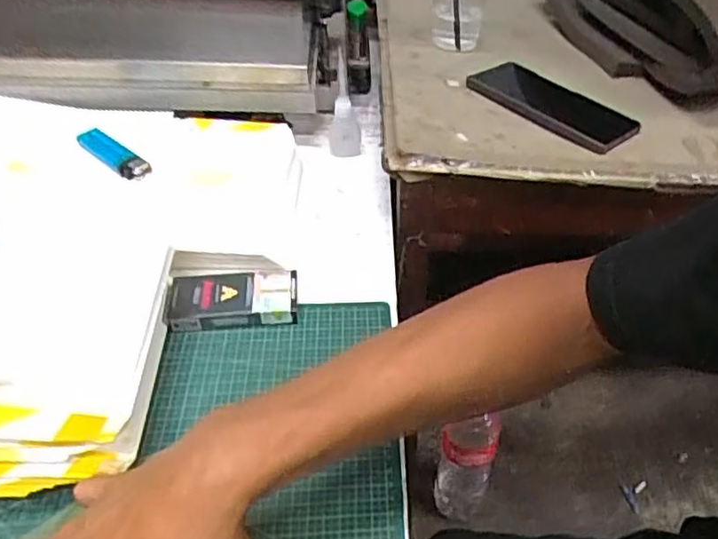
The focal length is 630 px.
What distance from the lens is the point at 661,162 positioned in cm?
54.7

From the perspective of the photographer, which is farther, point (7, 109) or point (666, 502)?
point (666, 502)

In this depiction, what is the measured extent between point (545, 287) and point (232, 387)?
0.243 m

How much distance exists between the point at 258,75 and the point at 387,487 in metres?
0.464

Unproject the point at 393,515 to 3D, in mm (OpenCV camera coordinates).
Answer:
(23, 157, 403)

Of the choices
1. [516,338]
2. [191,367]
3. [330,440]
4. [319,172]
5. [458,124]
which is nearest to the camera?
[330,440]

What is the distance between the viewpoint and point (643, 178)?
53.4 cm

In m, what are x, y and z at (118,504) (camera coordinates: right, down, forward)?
(-0.118, 0.118, 0.335)

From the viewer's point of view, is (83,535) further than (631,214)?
No

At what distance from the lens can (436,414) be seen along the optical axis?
358 mm

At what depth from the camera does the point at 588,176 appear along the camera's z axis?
0.533m

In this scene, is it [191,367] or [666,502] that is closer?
[191,367]

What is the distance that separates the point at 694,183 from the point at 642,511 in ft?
2.454

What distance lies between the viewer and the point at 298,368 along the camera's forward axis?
0.500m

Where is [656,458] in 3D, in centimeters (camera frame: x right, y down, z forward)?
(59.1, 37.6, 118.0)

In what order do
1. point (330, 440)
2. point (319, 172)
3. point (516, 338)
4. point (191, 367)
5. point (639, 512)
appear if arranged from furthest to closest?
point (639, 512) → point (319, 172) → point (191, 367) → point (516, 338) → point (330, 440)

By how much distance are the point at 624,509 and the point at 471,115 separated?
0.868m

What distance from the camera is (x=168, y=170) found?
637 millimetres

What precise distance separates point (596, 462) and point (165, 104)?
0.963 metres

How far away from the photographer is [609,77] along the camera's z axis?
687 mm

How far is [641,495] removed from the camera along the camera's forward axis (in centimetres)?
107.6

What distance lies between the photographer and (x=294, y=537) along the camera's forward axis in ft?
1.294

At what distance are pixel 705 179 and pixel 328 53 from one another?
438 mm
